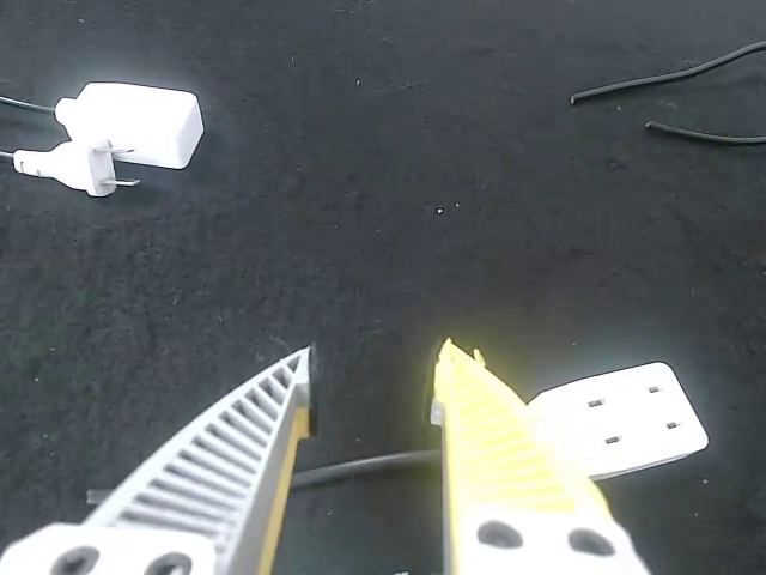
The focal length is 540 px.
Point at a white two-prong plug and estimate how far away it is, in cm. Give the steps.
Location: (84, 167)
Endpoints: (76, 141), (76, 188)
Size in the image = 188 - 141 = 47 px
Physical size ~ 1.9 cm
Depth = focal length * physical size / size in the image = 540 * 1.9 / 47 = 21.8 cm
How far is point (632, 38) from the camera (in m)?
0.310
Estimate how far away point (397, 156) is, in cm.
24.8
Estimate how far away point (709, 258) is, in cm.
22.6
